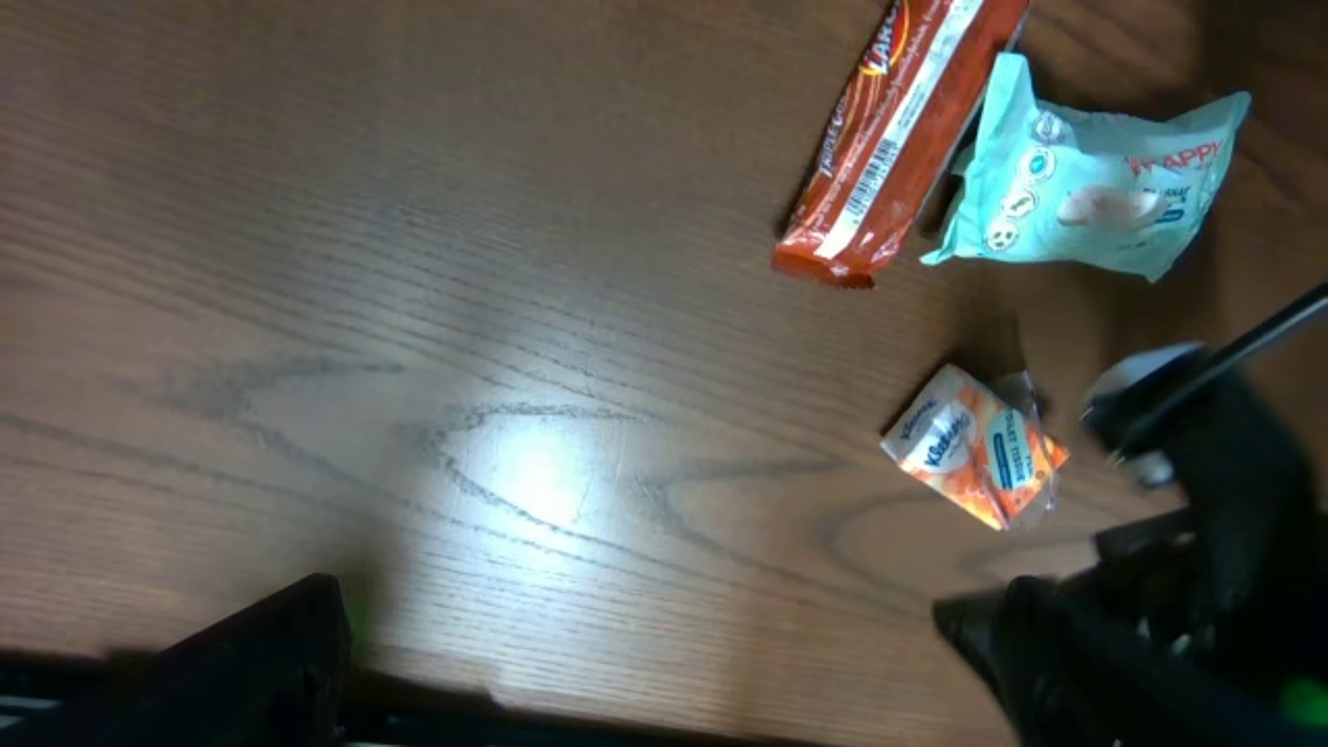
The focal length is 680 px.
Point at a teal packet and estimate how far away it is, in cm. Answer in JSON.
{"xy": [1090, 185], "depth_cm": 25.7}
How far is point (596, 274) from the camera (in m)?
0.293
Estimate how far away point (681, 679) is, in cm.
39.3
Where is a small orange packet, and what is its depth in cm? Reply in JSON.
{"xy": [961, 438], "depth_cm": 31.2}
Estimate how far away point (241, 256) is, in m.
0.273
